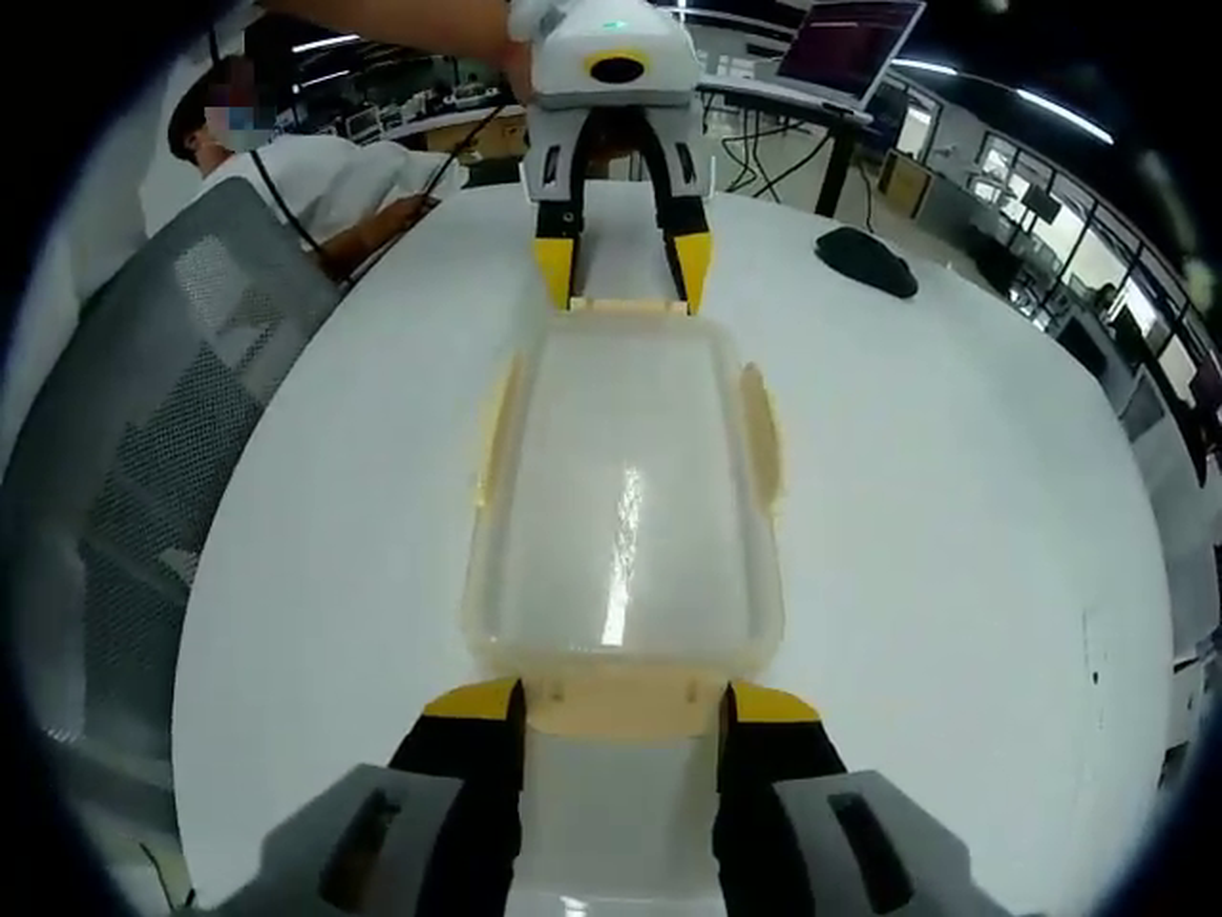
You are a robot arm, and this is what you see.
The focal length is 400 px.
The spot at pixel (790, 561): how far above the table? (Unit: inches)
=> around 0.0 inches
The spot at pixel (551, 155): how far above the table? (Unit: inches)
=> around 3.5 inches
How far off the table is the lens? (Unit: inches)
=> around 5.5 inches
